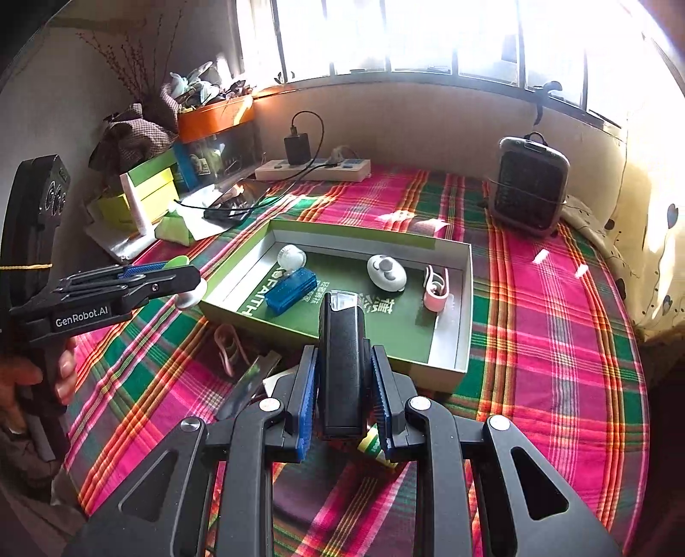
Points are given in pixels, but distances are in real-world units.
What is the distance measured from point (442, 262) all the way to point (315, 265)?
0.14 meters

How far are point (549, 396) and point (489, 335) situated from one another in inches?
3.19

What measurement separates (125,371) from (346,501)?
256 millimetres

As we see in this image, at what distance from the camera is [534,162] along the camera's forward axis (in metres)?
0.25

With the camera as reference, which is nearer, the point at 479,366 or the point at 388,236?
the point at 479,366

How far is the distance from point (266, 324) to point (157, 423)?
0.463 ft

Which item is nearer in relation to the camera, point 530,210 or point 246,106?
point 530,210

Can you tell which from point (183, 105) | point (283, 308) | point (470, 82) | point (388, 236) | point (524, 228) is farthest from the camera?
point (183, 105)

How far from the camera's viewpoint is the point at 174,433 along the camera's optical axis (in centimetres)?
5.8

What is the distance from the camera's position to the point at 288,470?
5.69 inches

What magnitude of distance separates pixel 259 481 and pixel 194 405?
0.583 ft

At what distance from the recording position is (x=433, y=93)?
39.8cm

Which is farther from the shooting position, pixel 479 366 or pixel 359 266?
pixel 359 266

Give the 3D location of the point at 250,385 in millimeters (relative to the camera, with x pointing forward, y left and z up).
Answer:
(186, 70, -76)

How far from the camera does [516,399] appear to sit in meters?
0.16

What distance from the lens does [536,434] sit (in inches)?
5.24

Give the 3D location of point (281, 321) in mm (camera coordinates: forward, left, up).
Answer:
(240, 55, -32)

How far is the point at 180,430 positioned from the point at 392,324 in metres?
0.19

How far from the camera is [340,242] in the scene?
0.30 meters

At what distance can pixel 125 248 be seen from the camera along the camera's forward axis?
0.42 metres

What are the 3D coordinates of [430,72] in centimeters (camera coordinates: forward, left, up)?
(38.1, -18.4, 44.0)

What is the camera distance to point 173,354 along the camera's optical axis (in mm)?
223

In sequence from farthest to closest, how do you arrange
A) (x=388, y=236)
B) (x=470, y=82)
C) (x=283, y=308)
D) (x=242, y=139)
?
(x=242, y=139) → (x=470, y=82) → (x=388, y=236) → (x=283, y=308)
